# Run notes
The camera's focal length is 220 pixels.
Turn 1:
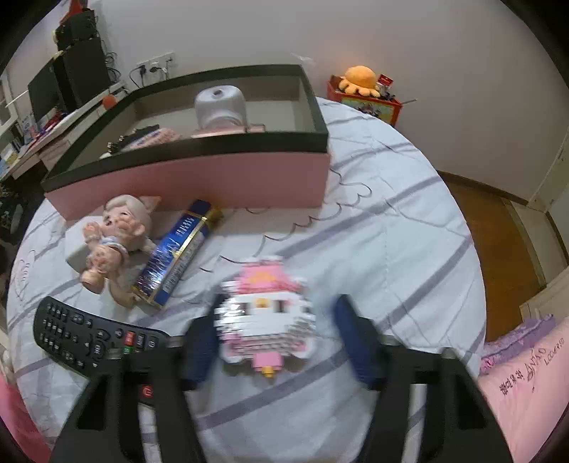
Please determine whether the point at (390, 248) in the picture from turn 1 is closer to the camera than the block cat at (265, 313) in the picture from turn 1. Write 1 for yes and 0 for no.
0

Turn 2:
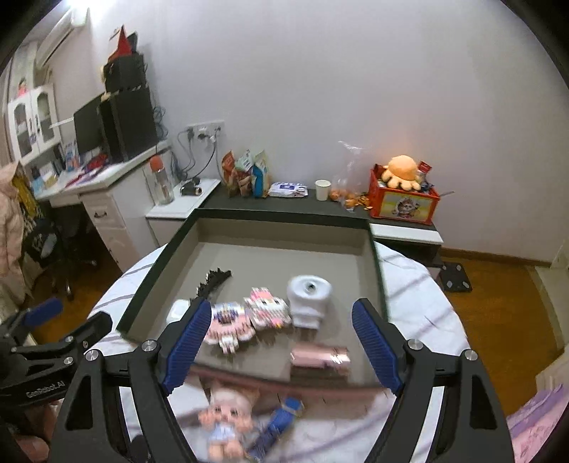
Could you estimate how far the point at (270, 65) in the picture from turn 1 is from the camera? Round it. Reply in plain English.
Measured from the camera, the point at (270, 65) in the picture from turn 1 is 24 centimetres away.

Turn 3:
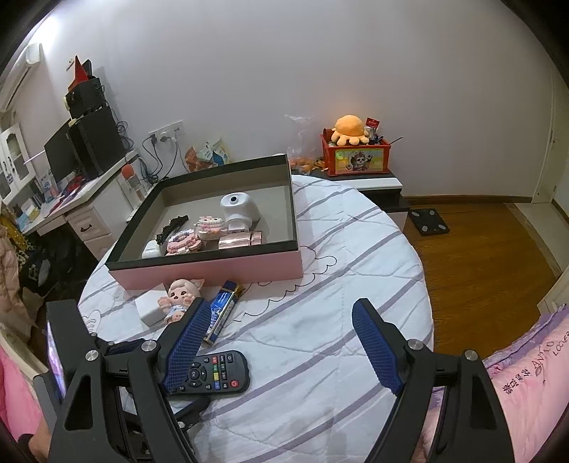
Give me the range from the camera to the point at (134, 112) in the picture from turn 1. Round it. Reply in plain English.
The estimated depth of the point at (134, 112) in the picture from turn 1 from the camera is 26 centimetres.

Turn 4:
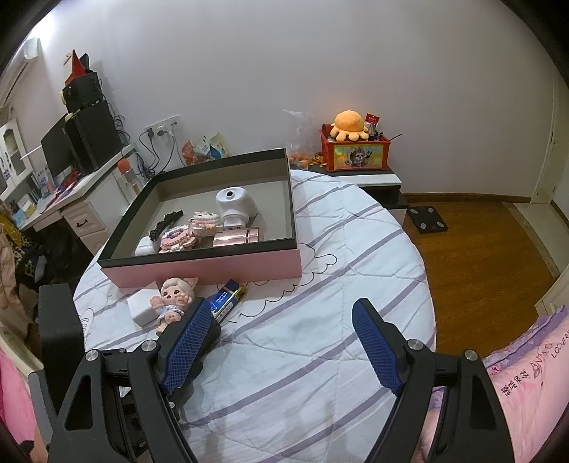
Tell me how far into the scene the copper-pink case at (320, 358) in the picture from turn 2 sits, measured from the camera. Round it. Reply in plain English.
The copper-pink case at (320, 358) in the picture from turn 2 lies at roughly 17 centimetres from the camera.

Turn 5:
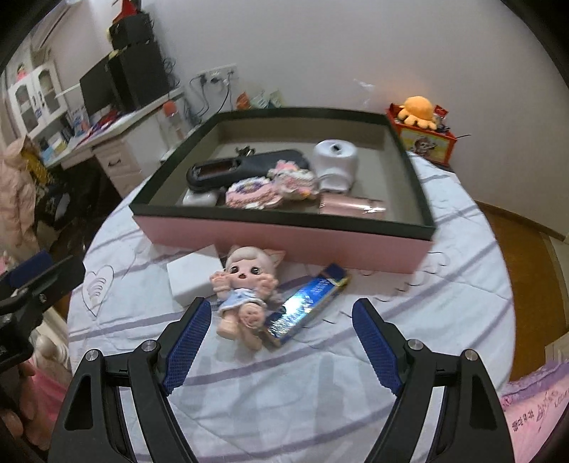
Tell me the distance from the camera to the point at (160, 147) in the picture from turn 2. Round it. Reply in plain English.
The range from the camera to the point at (160, 147) in the picture from turn 2 is 102 centimetres.

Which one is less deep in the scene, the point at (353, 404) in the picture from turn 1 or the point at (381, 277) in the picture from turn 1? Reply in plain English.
For the point at (353, 404) in the picture from turn 1 versus the point at (381, 277) in the picture from turn 1, closer to the camera is the point at (353, 404) in the picture from turn 1.

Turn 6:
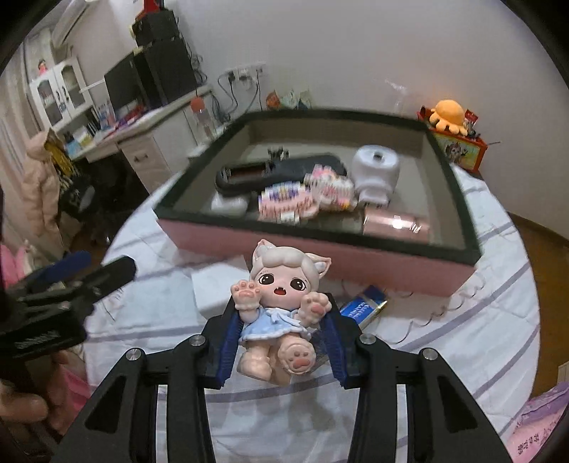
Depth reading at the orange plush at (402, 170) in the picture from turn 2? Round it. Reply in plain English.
The distance from the camera to the orange plush at (402, 170) in the picture from turn 2 comes out to 81 centimetres.

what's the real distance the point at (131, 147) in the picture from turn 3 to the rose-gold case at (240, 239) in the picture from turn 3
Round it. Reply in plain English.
Taking depth into account, the point at (131, 147) in the picture from turn 3 and the rose-gold case at (240, 239) in the picture from turn 3 are 138 centimetres apart.

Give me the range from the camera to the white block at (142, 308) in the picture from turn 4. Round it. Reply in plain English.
From where the picture was taken, the white block at (142, 308) in the picture from turn 4 is about 21 centimetres away.

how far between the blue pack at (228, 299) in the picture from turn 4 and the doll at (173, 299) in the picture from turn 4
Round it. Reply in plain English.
The vector from the blue pack at (228, 299) in the picture from turn 4 to the doll at (173, 299) in the picture from turn 4 has a length of 6 centimetres.

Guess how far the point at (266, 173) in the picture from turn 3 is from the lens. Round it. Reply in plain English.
The estimated depth of the point at (266, 173) in the picture from turn 3 from the camera is 40 centimetres.

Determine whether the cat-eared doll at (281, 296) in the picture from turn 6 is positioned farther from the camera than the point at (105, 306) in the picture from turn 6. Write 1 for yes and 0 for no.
0

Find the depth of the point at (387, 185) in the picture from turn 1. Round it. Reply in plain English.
The picture puts the point at (387, 185) in the picture from turn 1 at a depth of 17 centimetres.

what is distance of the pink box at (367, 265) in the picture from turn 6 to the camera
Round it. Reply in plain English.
The pink box at (367, 265) in the picture from turn 6 appears at a camera distance of 15 centimetres.

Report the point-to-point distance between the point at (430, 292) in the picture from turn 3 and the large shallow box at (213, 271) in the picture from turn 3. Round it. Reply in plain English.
The distance of the point at (430, 292) in the picture from turn 3 from the large shallow box at (213, 271) in the picture from turn 3 is about 110 centimetres.

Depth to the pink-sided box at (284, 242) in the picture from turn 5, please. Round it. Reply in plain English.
The pink-sided box at (284, 242) in the picture from turn 5 sits 17 centimetres from the camera.

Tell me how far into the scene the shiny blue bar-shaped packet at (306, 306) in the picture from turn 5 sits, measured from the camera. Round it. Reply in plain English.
The distance from the camera to the shiny blue bar-shaped packet at (306, 306) in the picture from turn 5 comes out to 16 centimetres.

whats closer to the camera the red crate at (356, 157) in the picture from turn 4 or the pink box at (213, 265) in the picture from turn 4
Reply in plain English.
Of the pink box at (213, 265) in the picture from turn 4 and the red crate at (356, 157) in the picture from turn 4, the one nearer the lens is the pink box.

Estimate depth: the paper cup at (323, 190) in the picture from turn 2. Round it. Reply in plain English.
The paper cup at (323, 190) in the picture from turn 2 has a depth from the camera of 103 centimetres.

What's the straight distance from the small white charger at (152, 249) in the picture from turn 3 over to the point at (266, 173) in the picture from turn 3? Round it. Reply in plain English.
Measured in 3D, the distance from the small white charger at (152, 249) in the picture from turn 3 to the point at (266, 173) in the picture from turn 3 is 25 centimetres.

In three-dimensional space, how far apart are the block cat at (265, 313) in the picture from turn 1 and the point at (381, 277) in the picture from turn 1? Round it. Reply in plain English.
Measured in 3D, the distance from the block cat at (265, 313) in the picture from turn 1 to the point at (381, 277) in the picture from turn 1 is 8 centimetres.

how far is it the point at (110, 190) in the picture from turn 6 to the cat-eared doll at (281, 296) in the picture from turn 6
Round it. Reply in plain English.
Taking depth into account, the point at (110, 190) in the picture from turn 6 and the cat-eared doll at (281, 296) in the picture from turn 6 are 172 centimetres apart.

